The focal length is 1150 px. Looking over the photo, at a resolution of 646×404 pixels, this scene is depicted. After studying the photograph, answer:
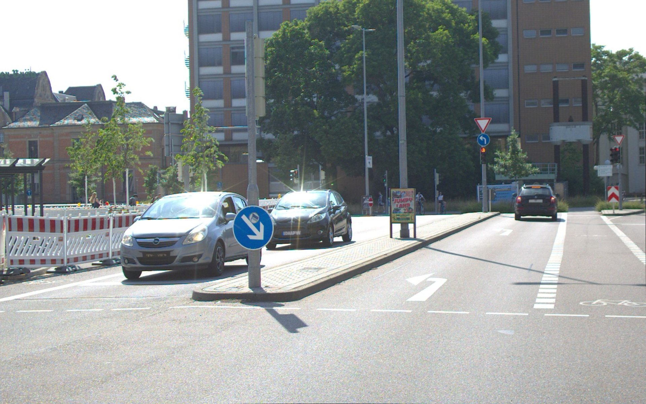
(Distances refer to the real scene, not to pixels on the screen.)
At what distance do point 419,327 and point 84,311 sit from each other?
454cm

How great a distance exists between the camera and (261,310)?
14149mm

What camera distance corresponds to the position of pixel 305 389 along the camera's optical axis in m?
8.74

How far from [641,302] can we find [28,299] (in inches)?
340

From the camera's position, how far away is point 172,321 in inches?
513

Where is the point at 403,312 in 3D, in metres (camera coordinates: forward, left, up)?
(13.78, -0.99, -1.36)

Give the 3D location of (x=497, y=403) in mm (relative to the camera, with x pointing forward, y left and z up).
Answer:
(8162, -1251, -1442)

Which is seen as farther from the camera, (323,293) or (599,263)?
(599,263)

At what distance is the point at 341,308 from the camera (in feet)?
46.9

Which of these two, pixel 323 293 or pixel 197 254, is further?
pixel 197 254

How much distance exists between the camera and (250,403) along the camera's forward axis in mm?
8186

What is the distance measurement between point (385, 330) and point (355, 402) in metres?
4.10

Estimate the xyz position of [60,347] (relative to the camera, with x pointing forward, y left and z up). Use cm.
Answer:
(1102, 249, -142)

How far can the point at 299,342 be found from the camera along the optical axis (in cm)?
1128

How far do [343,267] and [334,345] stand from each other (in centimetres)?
789

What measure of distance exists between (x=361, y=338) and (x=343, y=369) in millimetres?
1785

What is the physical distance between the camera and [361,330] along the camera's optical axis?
12217 mm

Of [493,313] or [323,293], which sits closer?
[493,313]

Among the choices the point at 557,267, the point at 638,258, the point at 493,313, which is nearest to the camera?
the point at 493,313

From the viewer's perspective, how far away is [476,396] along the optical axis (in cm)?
845

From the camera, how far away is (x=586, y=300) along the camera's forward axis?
15.3 meters

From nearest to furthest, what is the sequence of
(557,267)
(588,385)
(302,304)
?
1. (588,385)
2. (302,304)
3. (557,267)

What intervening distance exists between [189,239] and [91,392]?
415 inches
